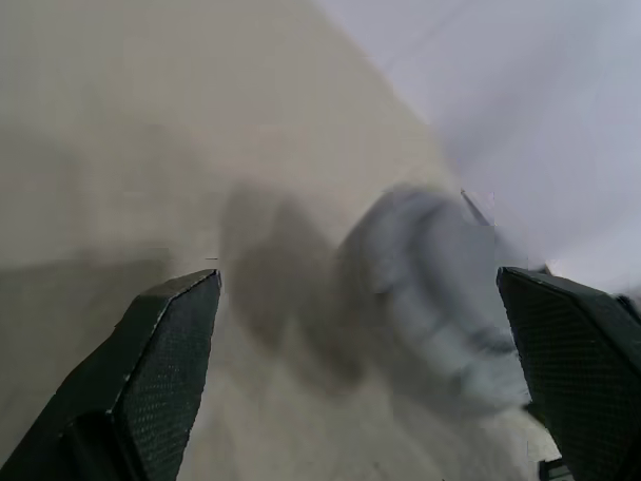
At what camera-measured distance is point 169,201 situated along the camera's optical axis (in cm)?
14.8

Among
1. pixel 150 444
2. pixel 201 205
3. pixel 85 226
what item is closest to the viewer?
pixel 150 444

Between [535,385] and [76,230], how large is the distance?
0.122m

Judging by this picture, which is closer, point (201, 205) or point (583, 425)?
point (583, 425)

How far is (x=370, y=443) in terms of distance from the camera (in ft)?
0.495

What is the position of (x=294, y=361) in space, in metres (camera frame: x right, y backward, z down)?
(-0.009, -0.146, 0.042)

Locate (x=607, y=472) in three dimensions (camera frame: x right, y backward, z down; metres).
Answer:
(0.045, -0.064, 0.037)

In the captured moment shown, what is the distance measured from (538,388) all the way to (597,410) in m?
0.021

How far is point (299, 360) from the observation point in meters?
0.148

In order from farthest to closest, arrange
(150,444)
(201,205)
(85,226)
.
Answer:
(201,205), (85,226), (150,444)

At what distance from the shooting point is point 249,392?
12.6 cm

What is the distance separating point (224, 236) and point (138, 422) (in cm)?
10.1

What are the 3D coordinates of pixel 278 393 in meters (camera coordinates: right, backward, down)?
(-0.013, -0.134, 0.050)

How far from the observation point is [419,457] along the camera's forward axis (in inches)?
6.55

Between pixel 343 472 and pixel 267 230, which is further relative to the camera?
pixel 267 230

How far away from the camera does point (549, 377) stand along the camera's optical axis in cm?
8.1

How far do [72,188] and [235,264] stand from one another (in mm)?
57

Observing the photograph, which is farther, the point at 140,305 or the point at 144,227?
the point at 144,227

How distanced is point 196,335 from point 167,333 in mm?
17

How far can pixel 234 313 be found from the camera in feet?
0.457

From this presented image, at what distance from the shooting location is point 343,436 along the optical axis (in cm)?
14.4

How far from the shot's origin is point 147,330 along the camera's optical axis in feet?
0.223
